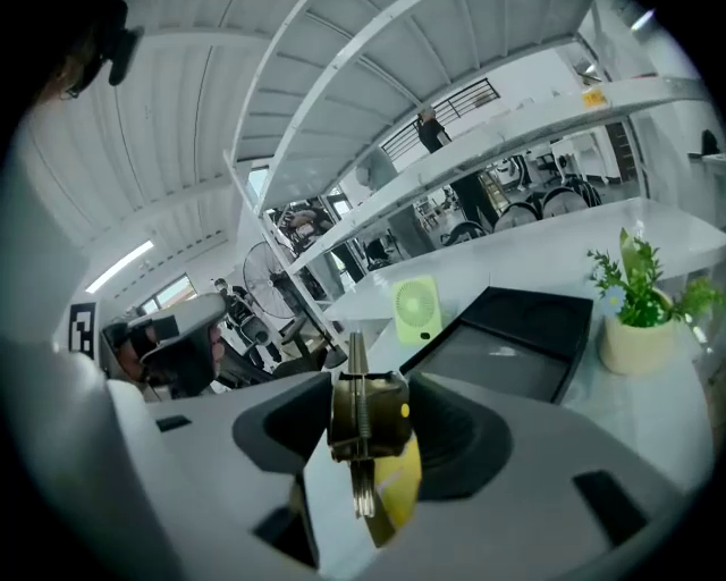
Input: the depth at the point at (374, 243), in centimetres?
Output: Roughly 262.1 cm
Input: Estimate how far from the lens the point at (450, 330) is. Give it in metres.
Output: Roughly 0.290 m
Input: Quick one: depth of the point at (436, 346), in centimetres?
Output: Roughly 28.2 cm
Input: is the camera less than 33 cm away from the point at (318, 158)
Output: No
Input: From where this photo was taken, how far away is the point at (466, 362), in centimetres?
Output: Roughly 22.2 cm
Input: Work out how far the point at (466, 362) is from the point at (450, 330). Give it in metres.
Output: Roughly 0.076 m
